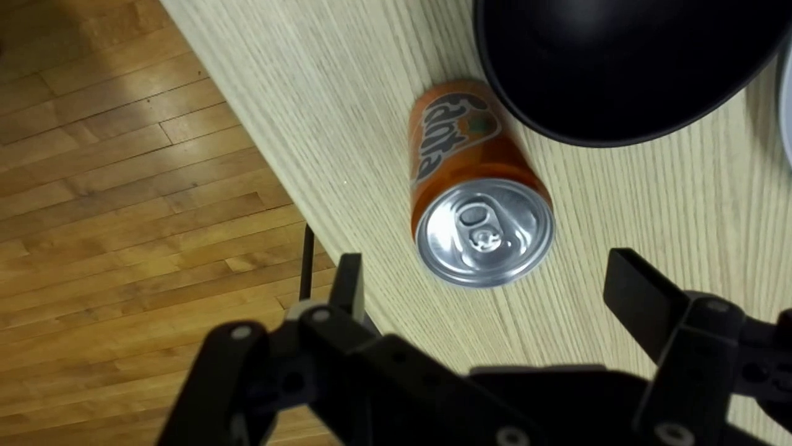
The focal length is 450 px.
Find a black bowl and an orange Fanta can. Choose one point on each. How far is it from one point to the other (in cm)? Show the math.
Black bowl: at (618, 74), depth ≈ 21.7 cm
Orange Fanta can: at (479, 160), depth ≈ 16.8 cm
Difference across the image ≈ 8.9 cm
Depth difference = 21.7 - 16.8 = 4.9 cm
Total distance = sqrt(difference across the image^2 + depth difference^2) = sqrt(8.9^2 + 4.9^2) = 10.2 cm
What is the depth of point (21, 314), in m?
1.427
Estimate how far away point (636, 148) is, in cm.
26.8
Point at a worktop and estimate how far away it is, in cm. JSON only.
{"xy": [556, 304], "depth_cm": 34.5}
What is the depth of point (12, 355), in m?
1.547
